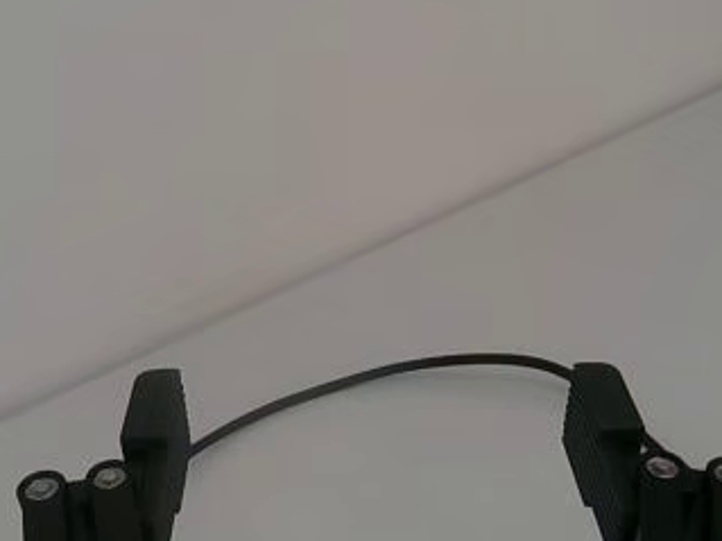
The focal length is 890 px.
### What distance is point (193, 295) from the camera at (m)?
About 0.490 m.

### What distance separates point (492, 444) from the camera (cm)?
About 37.1 cm.

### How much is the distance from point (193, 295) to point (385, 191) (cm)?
About 13.5 cm.

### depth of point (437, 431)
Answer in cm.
About 38.8 cm.

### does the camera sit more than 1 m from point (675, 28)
Nope.

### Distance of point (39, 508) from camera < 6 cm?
Nope.

